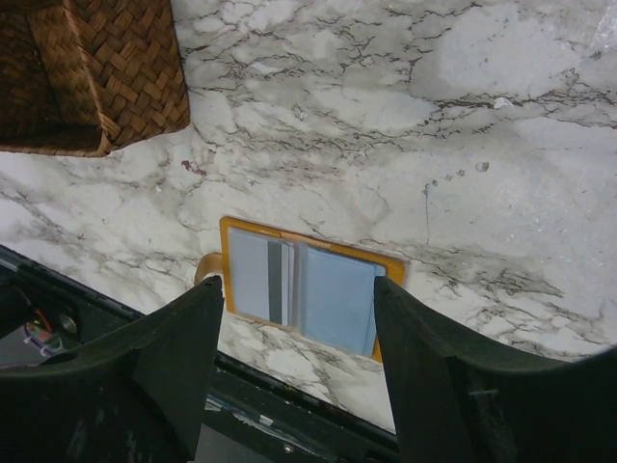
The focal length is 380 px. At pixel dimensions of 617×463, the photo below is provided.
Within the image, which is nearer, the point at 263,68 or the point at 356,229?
the point at 263,68

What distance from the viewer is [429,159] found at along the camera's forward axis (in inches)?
9.35

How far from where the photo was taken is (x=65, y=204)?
0.407m

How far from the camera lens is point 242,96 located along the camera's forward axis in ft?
0.879

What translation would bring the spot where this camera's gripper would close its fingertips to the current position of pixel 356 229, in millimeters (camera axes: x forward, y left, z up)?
(132, -39, 23)

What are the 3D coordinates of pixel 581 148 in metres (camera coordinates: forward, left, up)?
(0.203, -0.147, 0.047)

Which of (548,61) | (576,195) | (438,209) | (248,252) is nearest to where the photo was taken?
(548,61)

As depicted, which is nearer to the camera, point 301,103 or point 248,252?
point 301,103

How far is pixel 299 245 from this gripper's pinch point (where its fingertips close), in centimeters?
15.4

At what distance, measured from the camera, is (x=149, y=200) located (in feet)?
1.157

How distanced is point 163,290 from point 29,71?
23.2 centimetres

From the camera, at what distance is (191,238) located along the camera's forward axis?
1.160 ft

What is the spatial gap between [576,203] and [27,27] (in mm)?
425

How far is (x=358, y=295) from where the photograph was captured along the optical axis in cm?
29.4

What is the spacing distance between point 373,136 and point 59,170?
1.087 feet

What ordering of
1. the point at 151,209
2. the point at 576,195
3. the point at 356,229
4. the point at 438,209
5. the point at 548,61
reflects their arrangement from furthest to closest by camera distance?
the point at 151,209 → the point at 356,229 → the point at 438,209 → the point at 576,195 → the point at 548,61

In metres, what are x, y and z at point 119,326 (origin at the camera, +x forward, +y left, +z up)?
(0.482, 0.248, -0.119)

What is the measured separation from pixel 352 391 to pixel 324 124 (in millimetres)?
251

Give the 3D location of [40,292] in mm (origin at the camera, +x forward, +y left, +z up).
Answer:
(505, 367, -79)

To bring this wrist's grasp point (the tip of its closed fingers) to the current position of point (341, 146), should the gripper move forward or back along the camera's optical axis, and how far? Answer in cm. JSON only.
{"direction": "forward", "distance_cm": 10.7}

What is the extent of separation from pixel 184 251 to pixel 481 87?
28.6 cm

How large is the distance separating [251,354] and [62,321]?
304 millimetres

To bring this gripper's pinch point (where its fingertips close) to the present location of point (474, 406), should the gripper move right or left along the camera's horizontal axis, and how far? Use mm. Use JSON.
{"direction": "right", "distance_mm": 30}

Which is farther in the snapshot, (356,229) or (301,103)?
(356,229)

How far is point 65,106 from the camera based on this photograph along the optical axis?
335mm

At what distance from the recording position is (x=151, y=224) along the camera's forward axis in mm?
367

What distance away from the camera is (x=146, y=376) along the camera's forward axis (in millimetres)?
79
